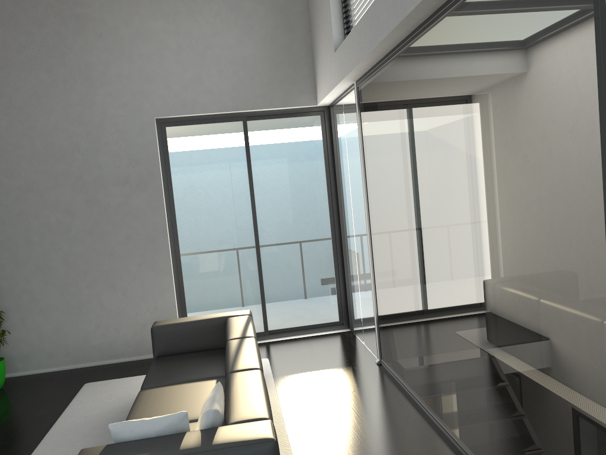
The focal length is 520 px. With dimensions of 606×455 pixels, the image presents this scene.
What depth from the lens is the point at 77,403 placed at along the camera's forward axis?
15.7ft

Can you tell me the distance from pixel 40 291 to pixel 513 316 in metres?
5.12

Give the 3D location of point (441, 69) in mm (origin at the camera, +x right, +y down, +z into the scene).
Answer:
(798, -910, 3018)

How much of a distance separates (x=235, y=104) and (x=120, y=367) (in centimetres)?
319

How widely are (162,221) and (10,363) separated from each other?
2276 mm

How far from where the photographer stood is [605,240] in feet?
6.04

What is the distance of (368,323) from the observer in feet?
17.9

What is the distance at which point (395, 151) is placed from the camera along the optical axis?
4.00 metres

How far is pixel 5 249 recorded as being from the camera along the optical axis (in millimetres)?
5723

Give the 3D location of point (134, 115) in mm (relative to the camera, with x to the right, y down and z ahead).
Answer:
(-1876, -1239, 5827)

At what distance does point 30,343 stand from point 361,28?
4.82 m

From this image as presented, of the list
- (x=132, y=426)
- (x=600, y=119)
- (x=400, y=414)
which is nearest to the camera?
(x=600, y=119)

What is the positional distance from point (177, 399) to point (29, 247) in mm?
3160

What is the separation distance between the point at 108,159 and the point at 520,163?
186 inches

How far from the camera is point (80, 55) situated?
571cm

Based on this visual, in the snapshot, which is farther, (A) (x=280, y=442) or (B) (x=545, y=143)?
(A) (x=280, y=442)

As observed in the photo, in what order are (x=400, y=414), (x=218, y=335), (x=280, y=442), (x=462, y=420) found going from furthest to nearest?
(x=218, y=335), (x=400, y=414), (x=280, y=442), (x=462, y=420)

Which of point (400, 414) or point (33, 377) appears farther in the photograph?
point (33, 377)

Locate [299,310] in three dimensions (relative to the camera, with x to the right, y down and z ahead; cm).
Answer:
(-5, 100, 636)

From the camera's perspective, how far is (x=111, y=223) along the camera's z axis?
5864mm

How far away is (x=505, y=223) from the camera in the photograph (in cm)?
250

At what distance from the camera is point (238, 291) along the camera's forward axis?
6.22m

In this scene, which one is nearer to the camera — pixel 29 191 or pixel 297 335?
pixel 29 191
